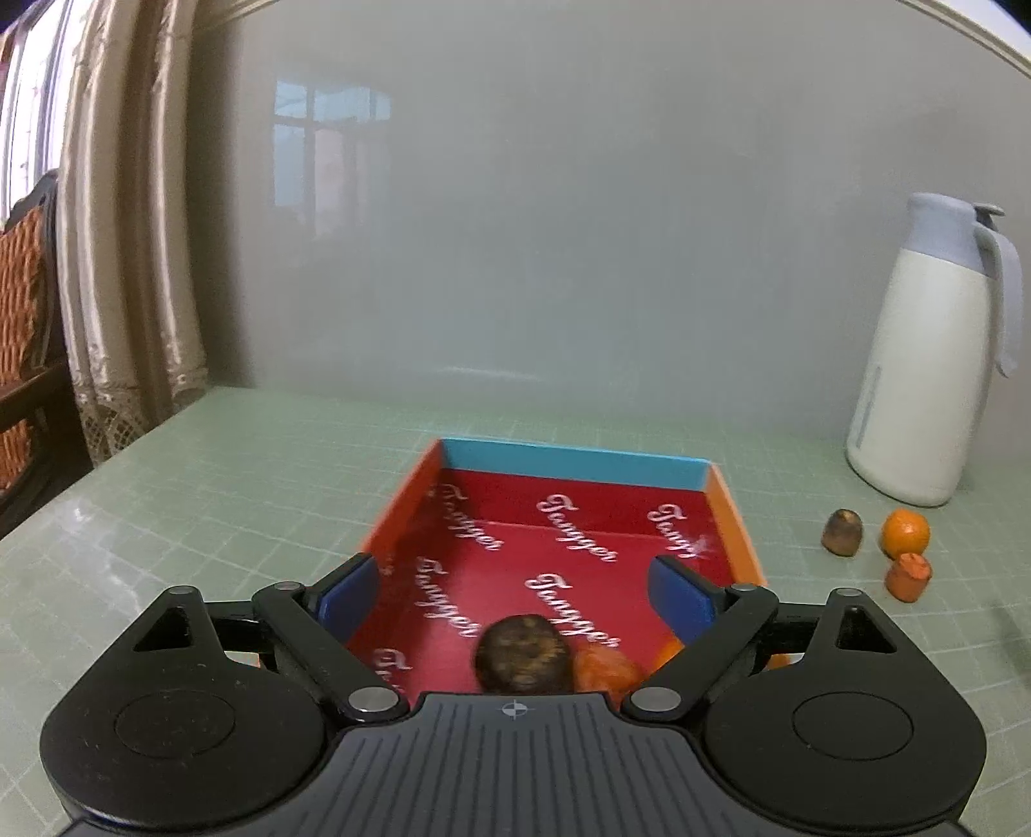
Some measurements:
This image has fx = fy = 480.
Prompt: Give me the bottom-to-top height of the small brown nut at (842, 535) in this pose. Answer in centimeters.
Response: 2.6 cm

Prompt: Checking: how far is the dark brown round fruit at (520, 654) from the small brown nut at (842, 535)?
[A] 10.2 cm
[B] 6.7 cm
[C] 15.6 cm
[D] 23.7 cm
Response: D

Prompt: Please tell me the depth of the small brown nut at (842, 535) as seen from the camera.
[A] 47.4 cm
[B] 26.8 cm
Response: B

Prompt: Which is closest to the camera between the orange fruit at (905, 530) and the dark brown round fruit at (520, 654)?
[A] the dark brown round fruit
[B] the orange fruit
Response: A

